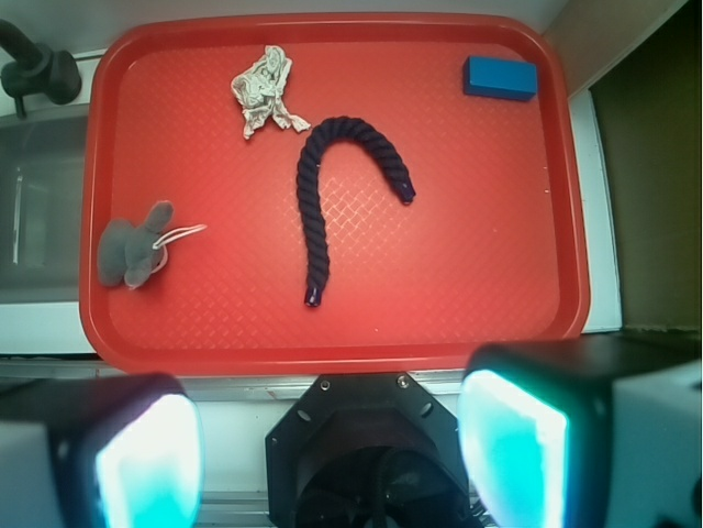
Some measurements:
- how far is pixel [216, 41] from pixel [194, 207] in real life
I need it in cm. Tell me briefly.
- Roughly 14.7 cm in a straight line.
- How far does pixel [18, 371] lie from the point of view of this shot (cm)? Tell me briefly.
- About 27.5 cm.
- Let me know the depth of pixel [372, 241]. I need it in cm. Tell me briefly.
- Around 28.9 cm.
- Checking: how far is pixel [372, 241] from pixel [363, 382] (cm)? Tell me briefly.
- Looks like 10.8 cm.
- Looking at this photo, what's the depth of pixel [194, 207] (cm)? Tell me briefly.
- Roughly 28.8 cm from the viewpoint.
